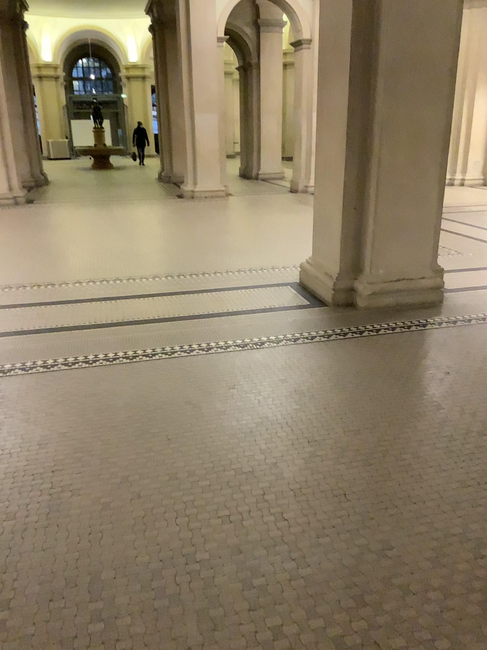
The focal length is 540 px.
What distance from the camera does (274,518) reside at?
2.00 meters

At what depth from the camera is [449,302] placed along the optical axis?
14.3 feet

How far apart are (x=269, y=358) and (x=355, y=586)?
1.83 metres

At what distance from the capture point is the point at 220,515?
6.61 feet

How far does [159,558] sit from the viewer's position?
5.95 feet

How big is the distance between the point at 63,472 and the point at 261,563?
3.18ft

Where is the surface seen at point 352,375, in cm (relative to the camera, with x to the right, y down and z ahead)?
(64, 34, 314)

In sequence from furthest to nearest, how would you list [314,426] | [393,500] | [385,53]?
1. [385,53]
2. [314,426]
3. [393,500]

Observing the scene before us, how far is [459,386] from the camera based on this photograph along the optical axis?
297 cm

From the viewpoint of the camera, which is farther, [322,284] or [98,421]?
[322,284]

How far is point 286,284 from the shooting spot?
16.2 ft

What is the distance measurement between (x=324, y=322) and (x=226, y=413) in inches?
60.3

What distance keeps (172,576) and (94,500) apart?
1.71ft

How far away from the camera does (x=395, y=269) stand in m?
4.38

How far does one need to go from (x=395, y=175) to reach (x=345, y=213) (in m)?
0.47

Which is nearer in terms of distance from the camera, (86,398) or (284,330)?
(86,398)

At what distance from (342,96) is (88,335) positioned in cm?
261

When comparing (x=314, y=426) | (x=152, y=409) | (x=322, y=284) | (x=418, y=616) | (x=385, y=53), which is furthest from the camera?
(x=322, y=284)

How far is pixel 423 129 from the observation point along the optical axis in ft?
13.2

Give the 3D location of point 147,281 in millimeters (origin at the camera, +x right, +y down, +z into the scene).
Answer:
(-872, -329, 4941)

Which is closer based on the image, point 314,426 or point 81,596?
point 81,596

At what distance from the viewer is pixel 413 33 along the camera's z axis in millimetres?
3820

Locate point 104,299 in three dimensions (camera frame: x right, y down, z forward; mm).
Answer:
(-1169, -154, 4559)
